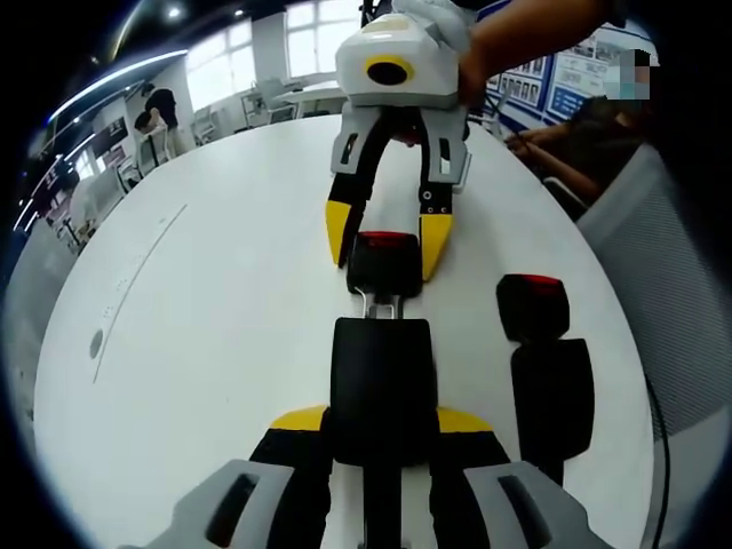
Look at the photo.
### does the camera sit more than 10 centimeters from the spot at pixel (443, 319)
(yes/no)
Yes.

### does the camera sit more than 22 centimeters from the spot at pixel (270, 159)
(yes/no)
Yes.

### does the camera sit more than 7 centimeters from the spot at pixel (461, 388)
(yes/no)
Yes.

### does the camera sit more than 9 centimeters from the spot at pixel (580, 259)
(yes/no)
Yes.

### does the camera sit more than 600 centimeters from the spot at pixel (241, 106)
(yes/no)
No.

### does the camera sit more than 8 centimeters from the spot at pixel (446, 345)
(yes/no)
Yes.

